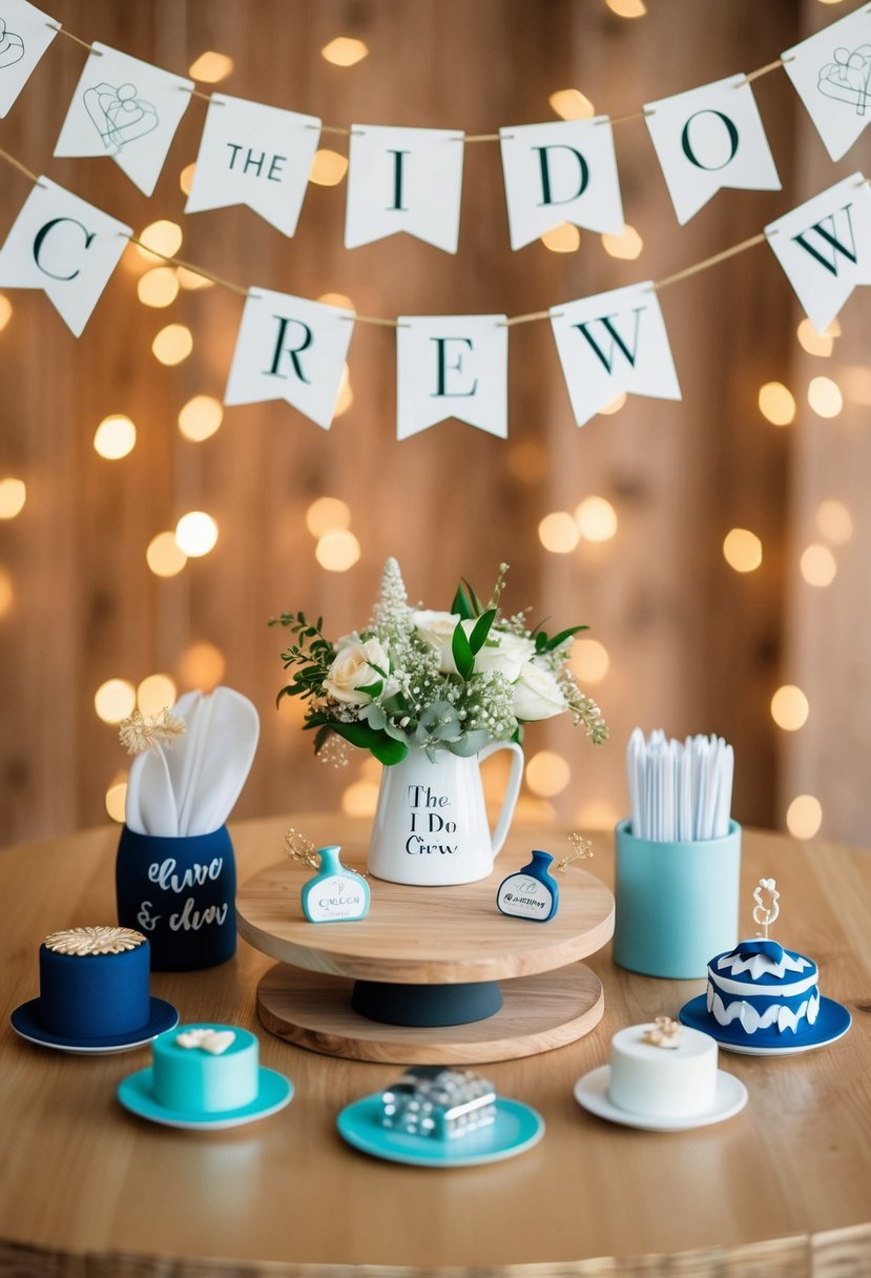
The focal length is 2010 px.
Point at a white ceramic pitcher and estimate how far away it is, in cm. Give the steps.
Position in the image: (439, 818)
Endpoints: (377, 875), (517, 745)
Size in pixels = √((517 - 377)² + (875 - 745)²) = 191 px
Physical size ≈ 16.0 cm
Distance from the camera = focal length × physical size / size in pixels = 2010 × 16.0 / 191 = 168.4 cm
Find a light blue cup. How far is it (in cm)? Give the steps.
Position in the image: (675, 903)
Endpoints: (650, 975), (730, 821)
Size in pixels = √((730 - 650)² + (975 - 821)²) = 174 px
Physical size ≈ 15.1 cm
Distance from the camera = focal length × physical size / size in pixels = 2010 × 15.1 / 174 = 174.4 cm
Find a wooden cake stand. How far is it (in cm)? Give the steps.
Position in the image: (426, 969)
Endpoints: (239, 933), (597, 976)
Size in pixels = √((597 - 239)² + (976 - 933)²) = 361 px
Physical size ≈ 28.5 cm
Distance from the camera = focal length × physical size / size in pixels = 2010 × 28.5 / 361 = 158.7 cm
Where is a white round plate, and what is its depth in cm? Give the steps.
Position in the image: (615, 1113)
Endpoints: (575, 1098), (744, 1106)
Size in pixels = √((744 - 575)² + (1106 - 1098)²) = 169 px
Physical size ≈ 12.4 cm
Distance from the camera = focal length × physical size / size in pixels = 2010 × 12.4 / 169 = 147.5 cm
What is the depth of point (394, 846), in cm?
169.3
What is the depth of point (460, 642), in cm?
164.9
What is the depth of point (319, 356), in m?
2.175
